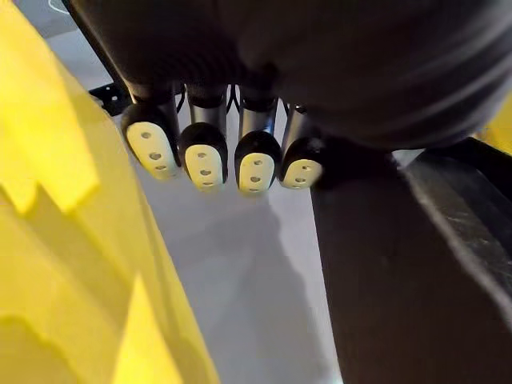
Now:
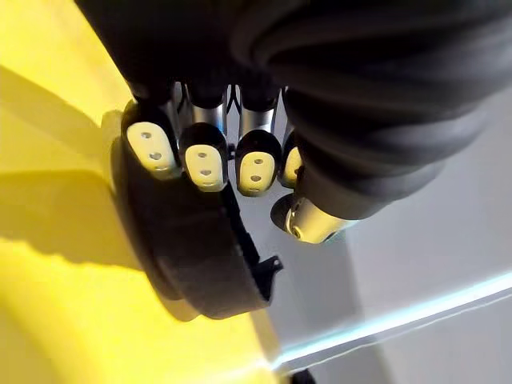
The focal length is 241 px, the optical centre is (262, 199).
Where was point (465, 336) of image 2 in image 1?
out of view
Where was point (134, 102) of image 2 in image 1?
on the gripper
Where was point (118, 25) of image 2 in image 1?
on the gripper
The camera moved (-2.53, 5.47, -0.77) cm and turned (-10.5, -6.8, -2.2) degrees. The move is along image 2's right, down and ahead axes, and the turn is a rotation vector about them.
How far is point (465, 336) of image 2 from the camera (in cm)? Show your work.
Match in image 1: out of view, so can't triangulate
Depth ≈ 71.2 cm
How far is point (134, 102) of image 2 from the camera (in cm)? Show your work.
Match in image 1: it moves with the camera, so can't triangulate
Depth ≈ 8.4 cm
